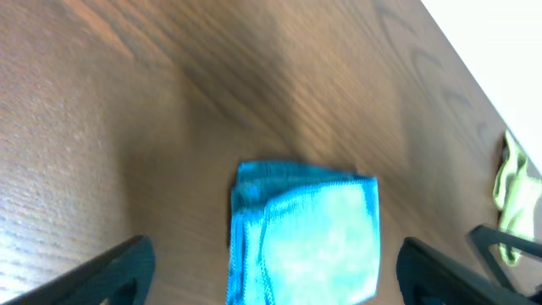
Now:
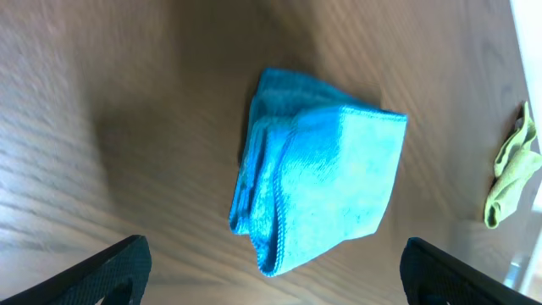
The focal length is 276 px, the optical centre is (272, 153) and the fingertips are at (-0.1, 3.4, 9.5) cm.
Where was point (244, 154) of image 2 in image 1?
[230, 242]
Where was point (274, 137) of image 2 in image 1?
[251, 226]
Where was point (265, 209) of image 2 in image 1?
[256, 290]
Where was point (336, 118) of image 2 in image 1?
[306, 198]
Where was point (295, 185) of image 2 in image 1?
[280, 263]
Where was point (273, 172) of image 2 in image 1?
[256, 256]
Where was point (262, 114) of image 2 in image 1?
[240, 206]
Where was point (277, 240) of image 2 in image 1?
out of view
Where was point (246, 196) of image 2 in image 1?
[238, 280]
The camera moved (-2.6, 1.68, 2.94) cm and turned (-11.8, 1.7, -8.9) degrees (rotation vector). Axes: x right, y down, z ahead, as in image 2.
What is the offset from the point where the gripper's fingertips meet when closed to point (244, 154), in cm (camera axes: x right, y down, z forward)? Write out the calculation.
In image 1: (230, 242)
Lens distortion: small
Corrected for the turn = (230, 242) rotated by (11.8, -1.7, 8.9) degrees = (215, 175)
Parallax in x = 215 - 244 = -29 px
Pixels from centre = 215 - 272 = -57 px
Depth = (focal length * move right - pixels from centre * move ahead) / parallax = (276 * (-2.6) - (-57) * 2.94) / (-29) = (-717.6 - (-167.58)) / (-29) = -550.02 / (-29) = 19.0 cm
Right of the camera = (x - centre x) * depth / focal length = (244 - 272) * 19.0 / 276 = -1.9 cm
Down from the camera = (y - centre y) * depth / focal length = (154 - 153) * 19.0 / 276 = 0.1 cm
Offset = (right, down, depth) - fingertips = (-1.9, 0.1, 19.0) - (-0.1, 3.4, 9.5) = (-1.8, -3.3, 9.5) cm
Between the fingers? no
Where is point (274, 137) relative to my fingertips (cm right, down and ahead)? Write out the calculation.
In image 1: (251, 226)
Lens distortion: small
Corrected for the turn = (251, 226) rotated by (11.8, -1.7, 8.9) degrees = (237, 163)
Parallax in x = 237 - 274 = -37 px
Pixels from centre = 237 - 272 = -35 px
Depth = (focal length * move right - pixels from centre * move ahead) / parallax = (276 * (-2.6) - (-35) * 2.94) / (-37) = (-717.6 - (-102.9)) / (-37) = -614.7 / (-37) = 16.6 cm
Right of the camera = (x - centre x) * depth / focal length = (274 - 272) * 16.6 / 276 = 0.1 cm
Down from the camera = (y - centre y) * depth / focal length = (137 - 153) * 16.6 / 276 = -1.0 cm
Offset = (right, down, depth) - fingertips = (0.1, -1.0, 16.6) - (-0.1, 3.4, 9.5) = (0.2, -4.4, 7.1) cm
Between the fingers? no
